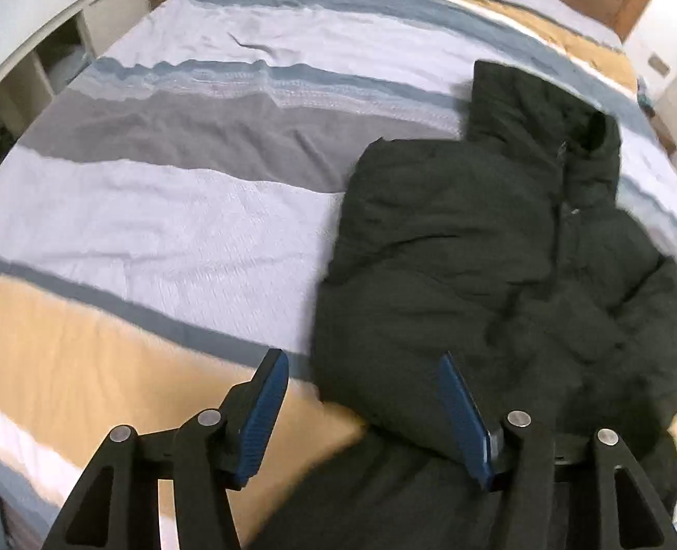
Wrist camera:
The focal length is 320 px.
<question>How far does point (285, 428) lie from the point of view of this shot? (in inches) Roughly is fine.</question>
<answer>10 inches</answer>
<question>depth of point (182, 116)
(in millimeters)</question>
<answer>373 millimeters</answer>
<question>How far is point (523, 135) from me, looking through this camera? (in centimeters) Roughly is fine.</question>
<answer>35 centimeters</answer>
